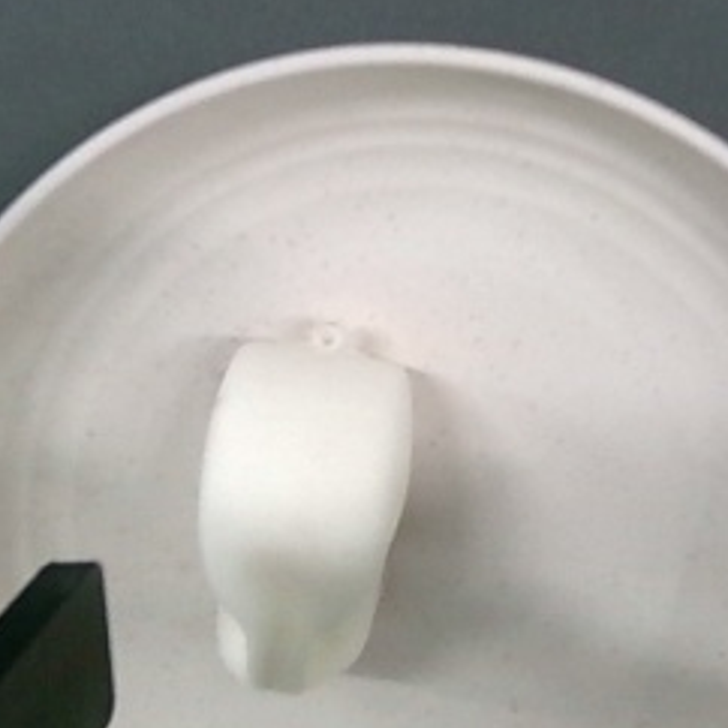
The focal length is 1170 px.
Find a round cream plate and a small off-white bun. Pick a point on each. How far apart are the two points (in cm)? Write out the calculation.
Round cream plate: at (639, 332), depth ≈ 22.4 cm
Small off-white bun: at (311, 500), depth ≈ 20.6 cm
Offset in the image plane ≈ 6.6 cm
Depth offset = 22.4 - 20.6 = 1.8 cm
Total distance = sqrt(offset in the image plane^2 + depth offset^2) = sqrt(6.6^2 + 1.8^2) = 6.8 cm
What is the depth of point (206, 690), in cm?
23.8
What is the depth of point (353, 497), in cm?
20.8
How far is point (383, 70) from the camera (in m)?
0.201
